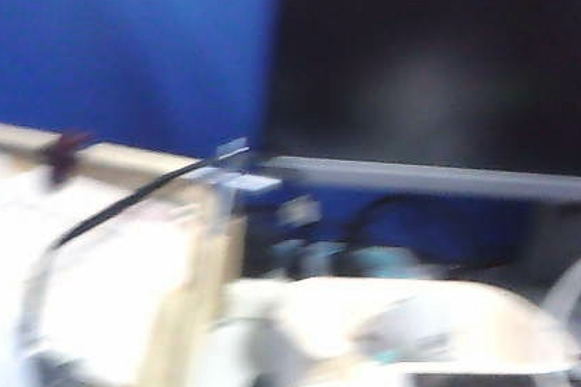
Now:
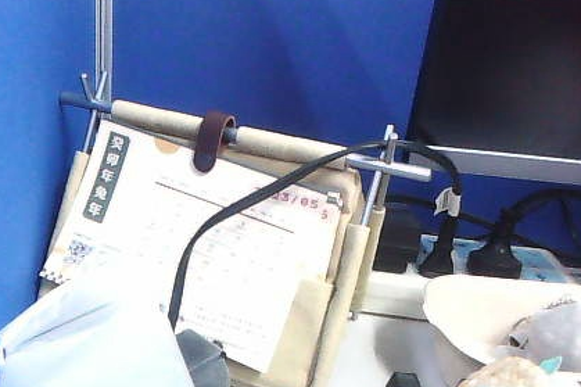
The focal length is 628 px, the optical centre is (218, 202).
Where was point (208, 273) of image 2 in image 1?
[68, 291]
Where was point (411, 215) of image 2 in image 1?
[271, 222]
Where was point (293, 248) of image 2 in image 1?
[152, 261]
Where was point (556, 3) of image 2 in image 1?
[385, 20]
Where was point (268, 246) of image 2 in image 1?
[128, 259]
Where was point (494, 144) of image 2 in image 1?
[340, 152]
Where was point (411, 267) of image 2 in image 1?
[280, 270]
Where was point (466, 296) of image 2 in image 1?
[325, 296]
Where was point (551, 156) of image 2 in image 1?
[390, 161]
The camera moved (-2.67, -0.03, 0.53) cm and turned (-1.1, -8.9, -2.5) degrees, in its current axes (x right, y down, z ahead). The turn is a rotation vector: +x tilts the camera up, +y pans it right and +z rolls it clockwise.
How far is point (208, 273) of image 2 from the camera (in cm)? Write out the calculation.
Match in image 1: (68, 291)
Lens distortion: small
Without the rotation = (68, 291) rotated by (1.1, 8.9, 2.5) degrees = (165, 272)
Disparity in x = 165 - 208 = -43 px
Pixels from centre = 165 - 218 = -53 px
Depth = (focal length * move right - pixels from centre * move ahead) / disparity = (628 * (-2.67) - (-53) * 0.53) / (-43) = (-1676.76 - (-28.09)) / (-43) = -1648.67 / (-43) = 38.3 cm
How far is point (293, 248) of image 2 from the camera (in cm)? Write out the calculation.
Match in image 1: (152, 261)
Lens distortion: small
Without the rotation = (152, 261) rotated by (1.1, 8.9, 2.5) degrees = (248, 248)
Disparity in x = 248 - 293 = -45 px
Pixels from centre = 248 - 218 = 30 px
Depth = (focal length * move right - pixels from centre * move ahead) / disparity = (628 * (-2.67) - 30 * 0.53) / (-45) = (-1676.76 - 15.9) / (-45) = -1692.66 / (-45) = 37.6 cm
